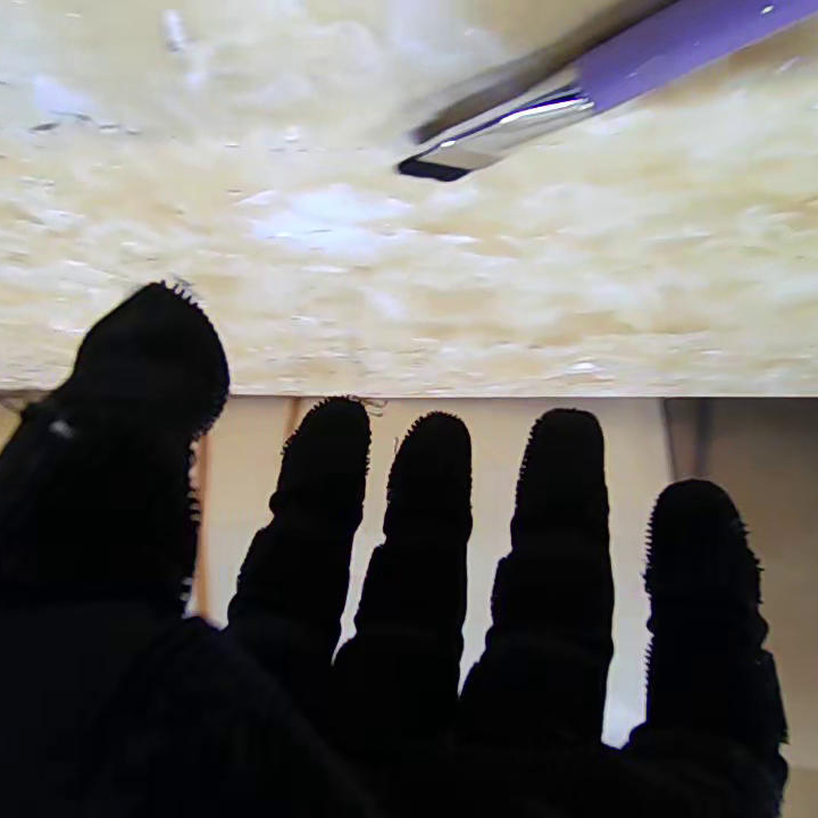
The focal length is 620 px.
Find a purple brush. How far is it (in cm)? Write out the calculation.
Position in the image: (669, 55)
Edges: (598, 44), (625, 102)
Size in pixels = √((625 - 598)² + (102 - 44)²) = 64 px
Actual size ≈ 1.5 cm
Distance from the camera = focal length × actual size / size in pixels = 620 × 1.5 / 64 = 14.5 cm
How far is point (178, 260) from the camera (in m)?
0.29
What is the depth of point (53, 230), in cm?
27.2
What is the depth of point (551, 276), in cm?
28.1
